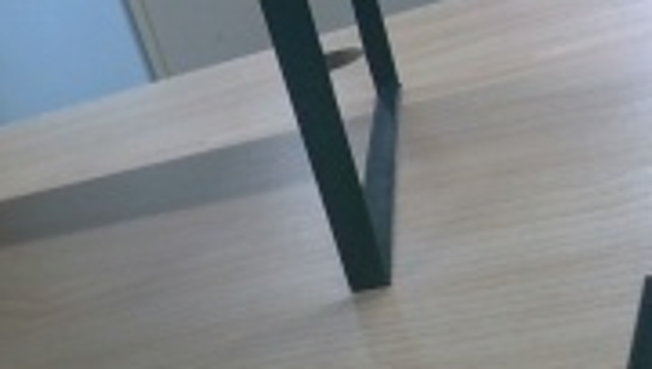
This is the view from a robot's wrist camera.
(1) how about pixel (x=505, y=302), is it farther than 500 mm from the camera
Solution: no
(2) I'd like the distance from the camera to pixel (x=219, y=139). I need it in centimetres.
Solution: 45.3 cm
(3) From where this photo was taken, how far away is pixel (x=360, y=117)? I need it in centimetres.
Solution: 41.8 cm
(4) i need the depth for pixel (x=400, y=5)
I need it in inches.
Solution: 65.4 in
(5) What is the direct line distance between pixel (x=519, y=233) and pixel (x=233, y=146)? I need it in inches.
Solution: 8.1 in
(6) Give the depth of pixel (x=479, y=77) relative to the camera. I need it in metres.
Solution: 0.422 m
